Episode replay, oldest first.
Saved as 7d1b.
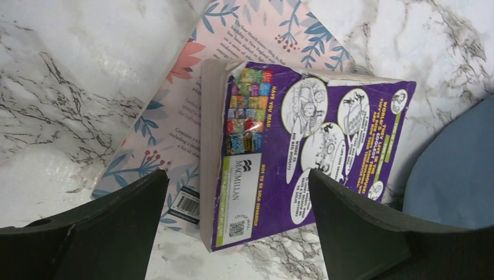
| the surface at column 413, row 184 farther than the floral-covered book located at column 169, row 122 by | 107 mm. |
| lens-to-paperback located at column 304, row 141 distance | 185 mm. |
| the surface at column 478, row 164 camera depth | 253 mm. |
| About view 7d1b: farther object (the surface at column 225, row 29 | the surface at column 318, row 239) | The surface at column 318, row 239. |
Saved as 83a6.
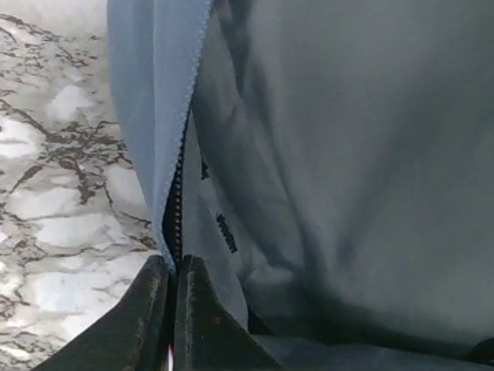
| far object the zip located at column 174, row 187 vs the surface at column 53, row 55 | The surface at column 53, row 55. |
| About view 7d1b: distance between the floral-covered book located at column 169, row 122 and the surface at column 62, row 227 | 112 mm. |
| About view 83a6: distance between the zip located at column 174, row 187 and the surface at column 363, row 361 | 135 mm. |
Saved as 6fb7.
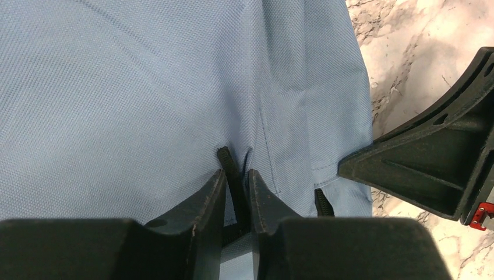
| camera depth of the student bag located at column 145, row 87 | 144 mm. |
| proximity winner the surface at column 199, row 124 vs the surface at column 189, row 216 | The surface at column 189, row 216. |
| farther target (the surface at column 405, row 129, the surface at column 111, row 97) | The surface at column 405, row 129. |
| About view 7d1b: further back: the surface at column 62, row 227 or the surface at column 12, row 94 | The surface at column 12, row 94. |
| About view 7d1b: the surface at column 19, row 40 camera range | 155 mm. |
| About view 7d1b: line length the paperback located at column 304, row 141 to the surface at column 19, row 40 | 195 mm. |
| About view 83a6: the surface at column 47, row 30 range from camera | 214 mm. |
